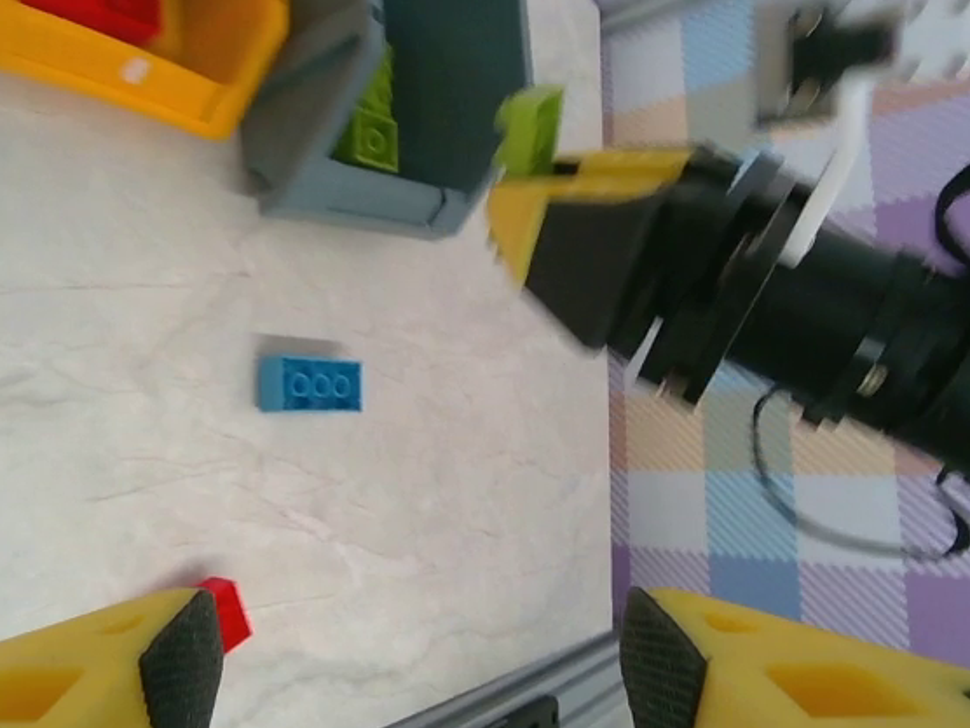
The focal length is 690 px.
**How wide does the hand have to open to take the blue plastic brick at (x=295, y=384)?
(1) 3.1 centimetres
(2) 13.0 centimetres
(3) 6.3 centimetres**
(1) 3.1 centimetres

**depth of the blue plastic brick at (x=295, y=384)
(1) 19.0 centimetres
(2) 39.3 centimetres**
(2) 39.3 centimetres

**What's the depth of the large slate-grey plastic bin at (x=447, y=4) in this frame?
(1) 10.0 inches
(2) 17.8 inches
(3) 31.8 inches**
(2) 17.8 inches

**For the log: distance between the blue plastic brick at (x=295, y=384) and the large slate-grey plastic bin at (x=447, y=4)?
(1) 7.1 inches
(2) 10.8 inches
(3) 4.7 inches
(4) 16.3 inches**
(2) 10.8 inches

